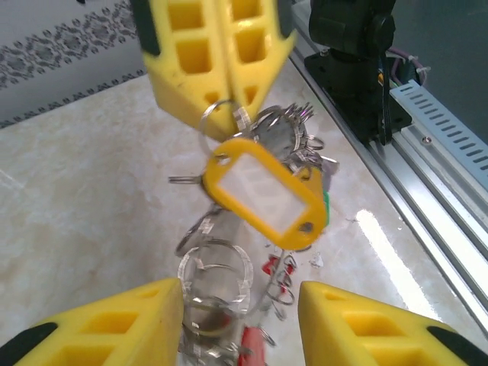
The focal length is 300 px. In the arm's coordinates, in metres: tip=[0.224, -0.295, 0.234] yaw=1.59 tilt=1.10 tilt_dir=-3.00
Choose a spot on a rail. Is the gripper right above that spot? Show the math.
Rail: at (442, 130)
Where the gripper would land: (297, 365)
Gap right in the image ≈ 0.203 m
Gap up in the image ≈ 0.245 m
Image right, in the arm's axes = (cos(yaw), sin(yaw)) = (cos(1.59), sin(1.59)) = (-0.019, 1.000)
Image up, in the arm's axes = (-sin(yaw), cos(yaw)) = (-1.000, -0.019)
Move = gap right × image right + gap up × image up = 0.203 × (-0.019, 1.000) + 0.245 × (-1.000, -0.019) = (-0.249, 0.198) m
Goal = tip + move = (0.224, -0.295) + (-0.249, 0.198) = (-0.025, -0.097) m
Length of the move = √((-0.249)² + 0.198²) = 0.318 m
Lined up (within 0.02 m)? 0.318 ≥ 0.02, so no
